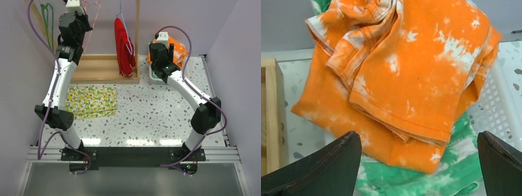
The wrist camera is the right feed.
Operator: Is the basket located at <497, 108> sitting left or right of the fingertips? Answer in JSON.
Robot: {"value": "right"}
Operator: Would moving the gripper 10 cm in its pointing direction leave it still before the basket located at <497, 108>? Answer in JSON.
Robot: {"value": true}
